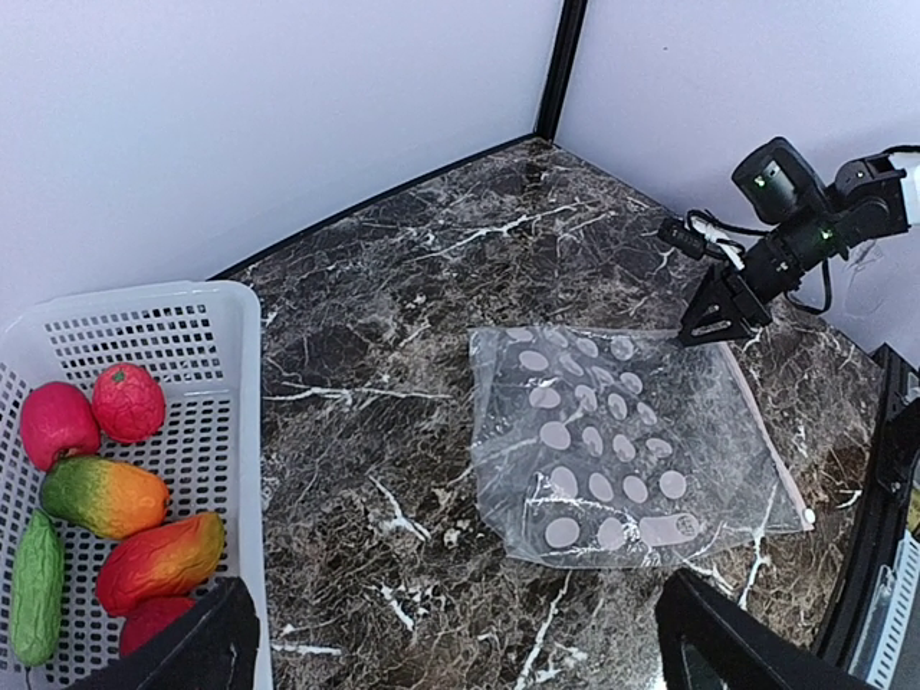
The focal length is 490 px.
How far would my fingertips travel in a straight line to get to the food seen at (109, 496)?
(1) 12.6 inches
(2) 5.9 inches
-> 1
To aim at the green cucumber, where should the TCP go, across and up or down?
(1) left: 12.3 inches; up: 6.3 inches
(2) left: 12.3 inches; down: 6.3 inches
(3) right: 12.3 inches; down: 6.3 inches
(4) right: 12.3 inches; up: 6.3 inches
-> 2
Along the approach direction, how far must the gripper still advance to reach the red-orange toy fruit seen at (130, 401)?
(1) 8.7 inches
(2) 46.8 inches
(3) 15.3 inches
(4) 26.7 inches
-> 1
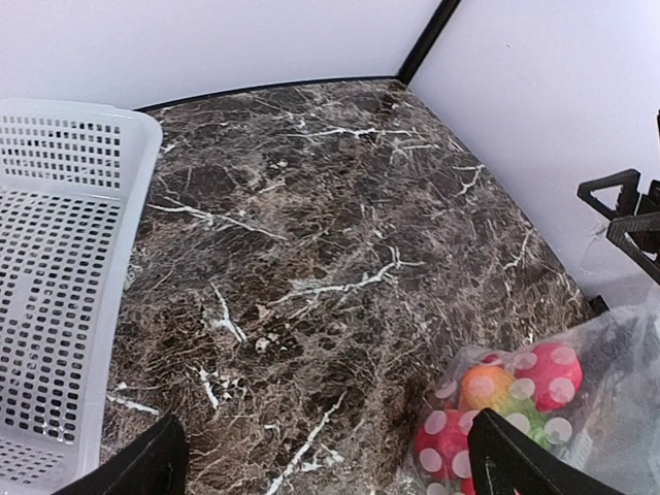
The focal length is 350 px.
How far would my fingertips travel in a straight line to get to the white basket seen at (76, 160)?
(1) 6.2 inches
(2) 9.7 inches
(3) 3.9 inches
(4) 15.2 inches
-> 4
